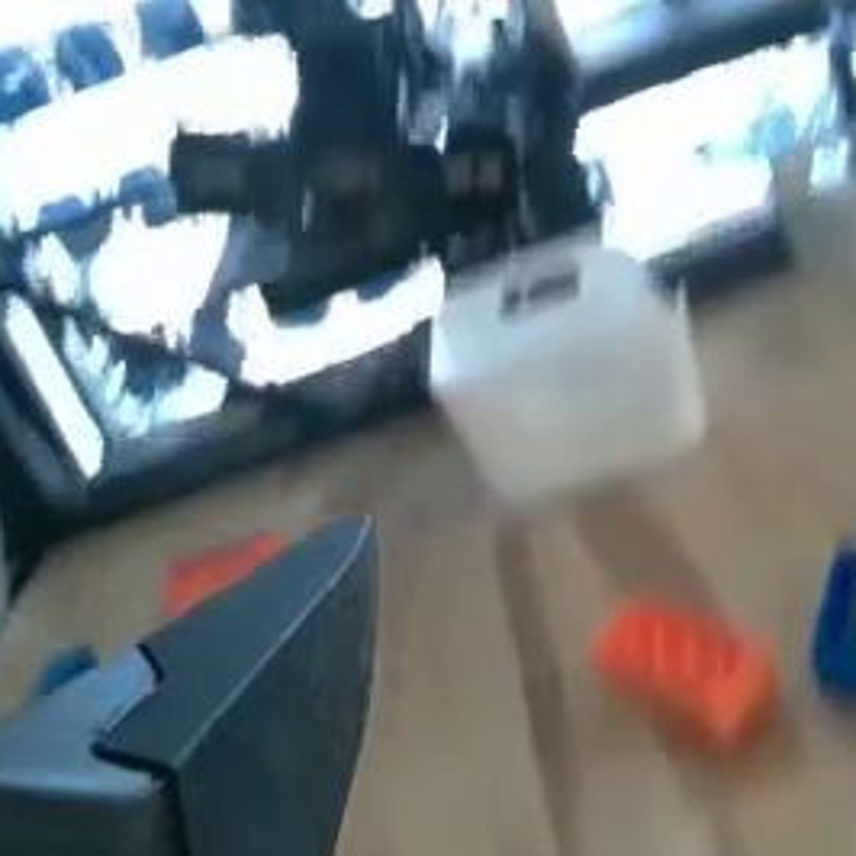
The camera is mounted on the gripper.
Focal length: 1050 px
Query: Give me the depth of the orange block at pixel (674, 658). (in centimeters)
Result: 37.2 cm from the camera.
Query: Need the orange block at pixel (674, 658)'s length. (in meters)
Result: That's around 0.068 m.
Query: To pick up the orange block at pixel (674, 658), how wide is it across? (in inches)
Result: Looks like 1.5 in.
